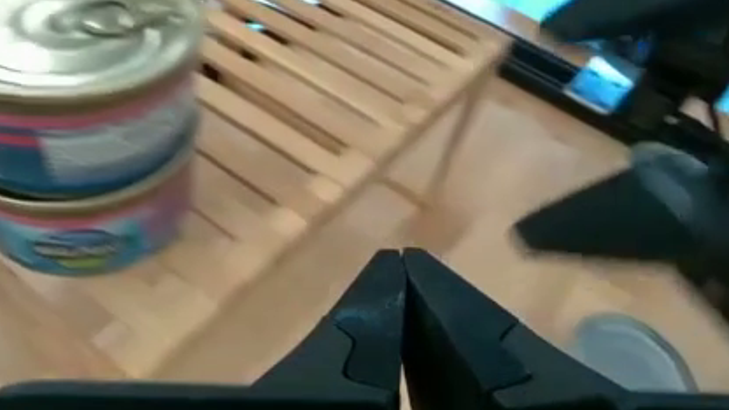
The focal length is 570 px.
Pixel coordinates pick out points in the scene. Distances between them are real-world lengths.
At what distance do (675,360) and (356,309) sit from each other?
40.2 cm

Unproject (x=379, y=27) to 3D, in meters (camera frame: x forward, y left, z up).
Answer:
(0.360, -0.009, 0.114)

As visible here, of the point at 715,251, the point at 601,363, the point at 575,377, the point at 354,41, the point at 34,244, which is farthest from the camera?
the point at 601,363

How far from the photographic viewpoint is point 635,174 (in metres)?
0.185

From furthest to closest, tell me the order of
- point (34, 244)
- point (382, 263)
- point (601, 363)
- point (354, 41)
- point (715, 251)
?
point (601, 363)
point (354, 41)
point (34, 244)
point (715, 251)
point (382, 263)

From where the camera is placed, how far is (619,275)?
497mm

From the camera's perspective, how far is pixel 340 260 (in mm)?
442

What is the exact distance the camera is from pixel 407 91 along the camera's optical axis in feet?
1.051

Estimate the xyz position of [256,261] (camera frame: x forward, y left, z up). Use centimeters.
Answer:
(21.8, 4.2, -2.2)

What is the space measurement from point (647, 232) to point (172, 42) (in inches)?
5.94

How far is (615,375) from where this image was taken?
38.7cm

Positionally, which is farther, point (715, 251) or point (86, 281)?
point (86, 281)

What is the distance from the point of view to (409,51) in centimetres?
35.4

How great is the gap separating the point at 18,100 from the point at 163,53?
0.140ft

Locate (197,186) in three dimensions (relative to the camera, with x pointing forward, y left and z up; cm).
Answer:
(23.8, 7.2, 0.8)

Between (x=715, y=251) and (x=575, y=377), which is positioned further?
(x=715, y=251)

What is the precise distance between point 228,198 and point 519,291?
29.5 centimetres

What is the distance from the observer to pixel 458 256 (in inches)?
18.52

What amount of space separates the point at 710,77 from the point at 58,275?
57.0cm

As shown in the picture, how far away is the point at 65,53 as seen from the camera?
16.0 centimetres

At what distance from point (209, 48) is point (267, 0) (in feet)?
0.240

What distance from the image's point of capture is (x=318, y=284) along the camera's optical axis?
0.421 meters

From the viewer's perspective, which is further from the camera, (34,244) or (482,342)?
(34,244)
